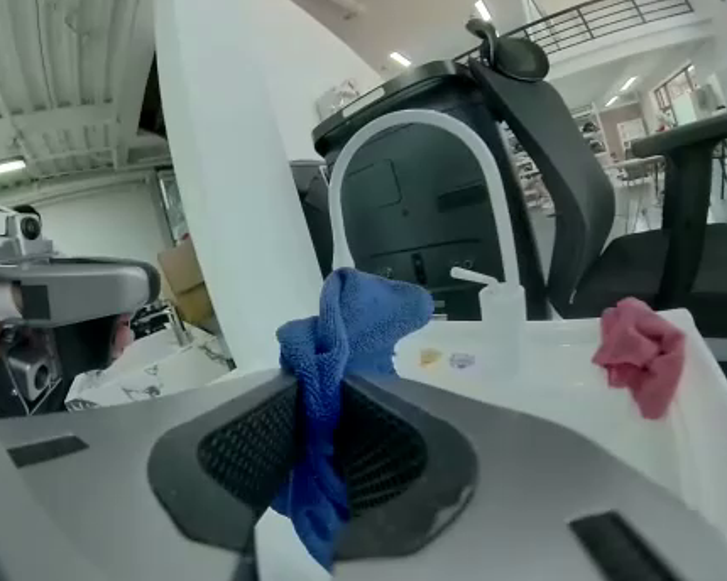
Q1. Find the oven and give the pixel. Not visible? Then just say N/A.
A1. N/A

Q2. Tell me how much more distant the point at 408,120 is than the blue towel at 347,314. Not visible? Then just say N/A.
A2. 13.4 centimetres

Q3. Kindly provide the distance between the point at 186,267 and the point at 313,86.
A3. 185.0 centimetres

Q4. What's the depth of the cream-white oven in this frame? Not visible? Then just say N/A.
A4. N/A

